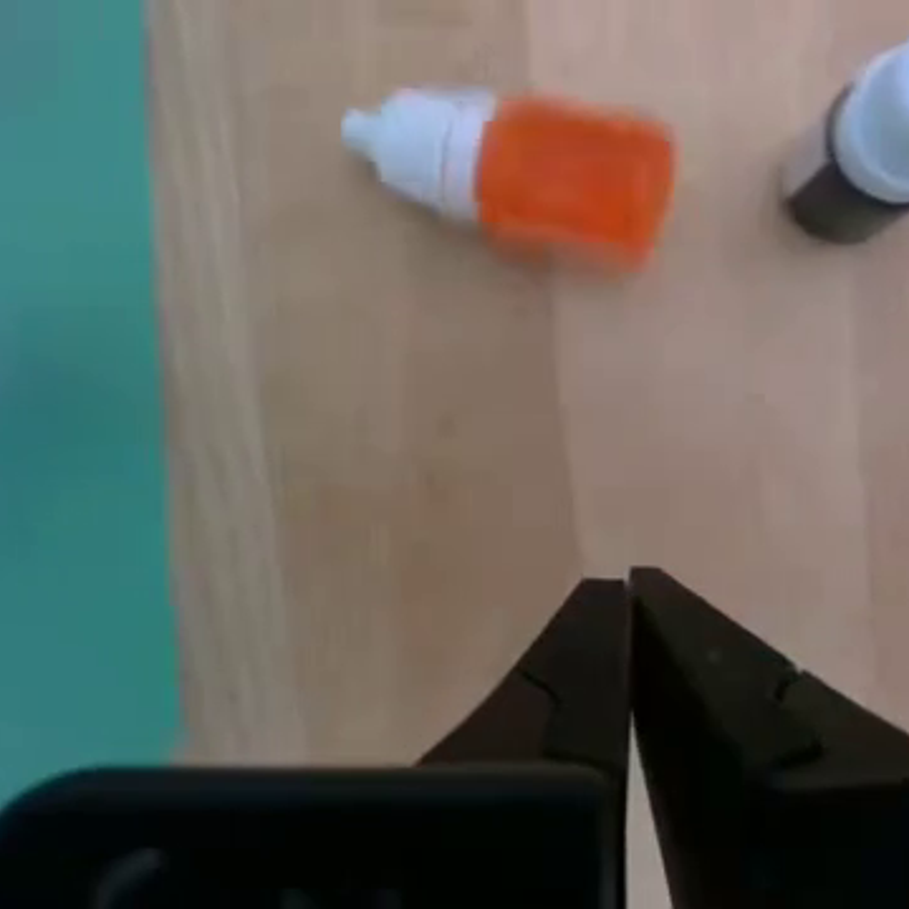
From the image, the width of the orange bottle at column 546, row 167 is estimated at 20 millimeters.
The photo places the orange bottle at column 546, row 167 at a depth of 116 millimeters.
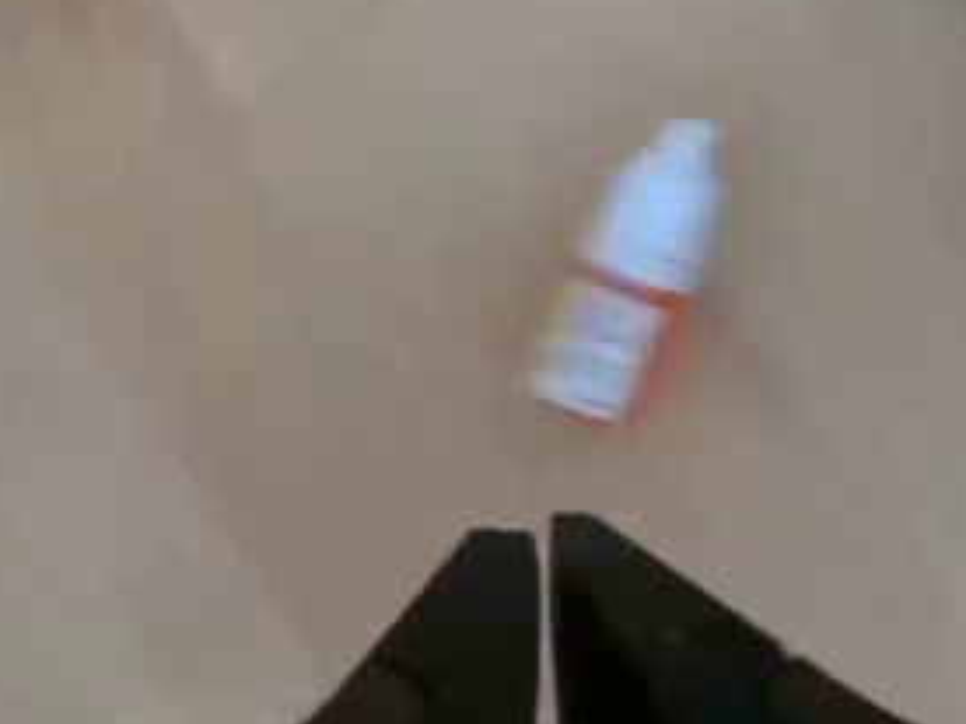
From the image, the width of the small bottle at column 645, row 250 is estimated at 19 millimeters.
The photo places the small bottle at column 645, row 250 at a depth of 175 millimeters.
